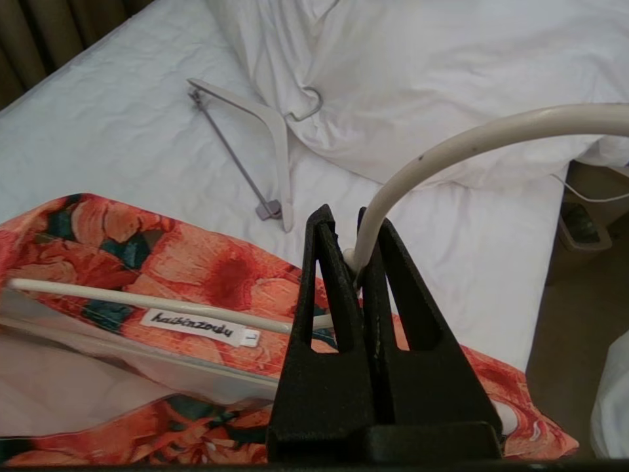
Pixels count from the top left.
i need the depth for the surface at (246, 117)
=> I'd estimate 97.2 centimeters.
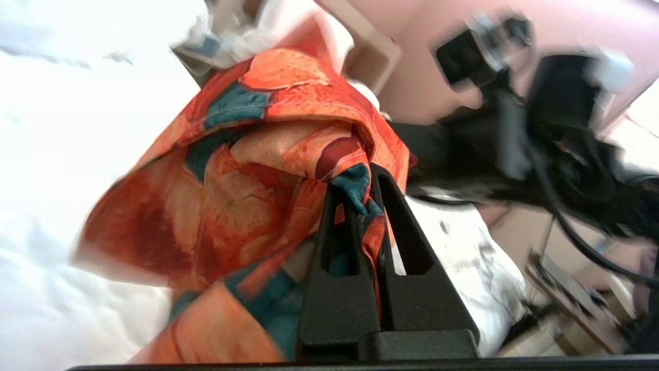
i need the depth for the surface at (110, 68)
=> I'd estimate 79.4 centimeters.
